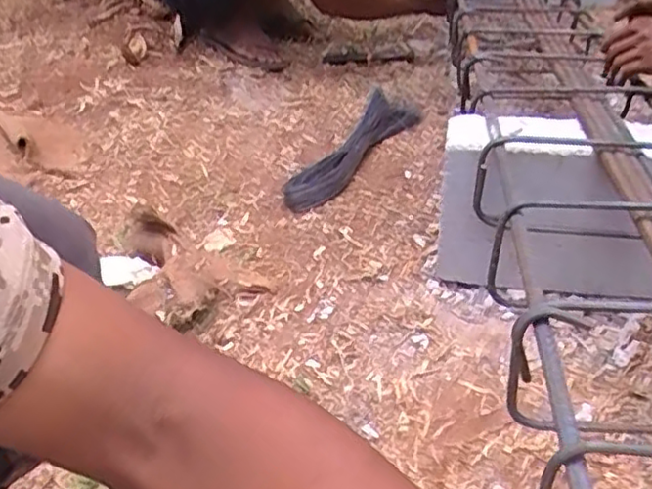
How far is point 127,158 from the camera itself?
1168 mm

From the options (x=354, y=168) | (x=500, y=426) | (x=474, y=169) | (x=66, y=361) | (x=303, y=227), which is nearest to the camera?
(x=66, y=361)

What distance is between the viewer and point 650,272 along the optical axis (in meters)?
0.74

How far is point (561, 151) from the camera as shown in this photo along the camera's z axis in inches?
29.64

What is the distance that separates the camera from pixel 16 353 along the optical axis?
219 mm

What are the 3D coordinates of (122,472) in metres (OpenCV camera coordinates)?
(-0.078, 0.087, 0.255)

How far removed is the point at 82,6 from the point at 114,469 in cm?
199.5

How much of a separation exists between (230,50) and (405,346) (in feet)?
3.51

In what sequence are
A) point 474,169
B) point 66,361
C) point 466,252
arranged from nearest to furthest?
1. point 66,361
2. point 474,169
3. point 466,252

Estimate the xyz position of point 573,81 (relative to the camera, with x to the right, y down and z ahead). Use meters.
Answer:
(0.374, -0.246, 1.007)

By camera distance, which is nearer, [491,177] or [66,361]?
[66,361]

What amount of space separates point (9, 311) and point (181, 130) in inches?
43.06

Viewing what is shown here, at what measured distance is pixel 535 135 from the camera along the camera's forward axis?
790 mm

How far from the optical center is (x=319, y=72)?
1.57 metres

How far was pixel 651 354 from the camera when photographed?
0.76m

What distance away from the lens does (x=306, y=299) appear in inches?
34.18

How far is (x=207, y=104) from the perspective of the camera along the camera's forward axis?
4.547ft

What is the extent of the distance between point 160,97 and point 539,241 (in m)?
0.88

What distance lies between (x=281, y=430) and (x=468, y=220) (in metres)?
0.61

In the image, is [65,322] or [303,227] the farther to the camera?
[303,227]

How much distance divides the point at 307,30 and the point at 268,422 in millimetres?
1713

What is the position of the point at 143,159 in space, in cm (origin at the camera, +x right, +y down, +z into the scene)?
(-32.2, -14.9, 117.3)
